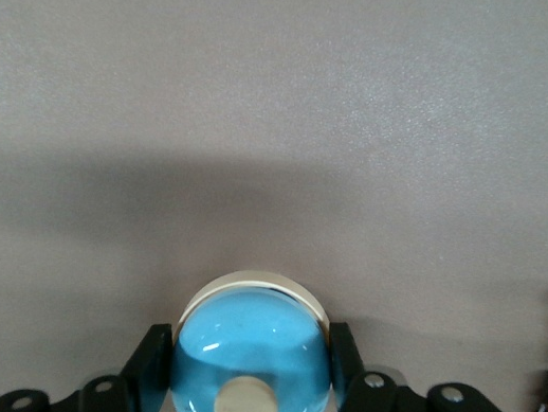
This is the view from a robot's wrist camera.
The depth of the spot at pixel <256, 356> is 13.2 cm.
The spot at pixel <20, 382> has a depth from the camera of 16.8 cm.
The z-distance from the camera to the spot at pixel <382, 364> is 16.1 cm.
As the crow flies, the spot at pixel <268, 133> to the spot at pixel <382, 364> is 10.0 cm.
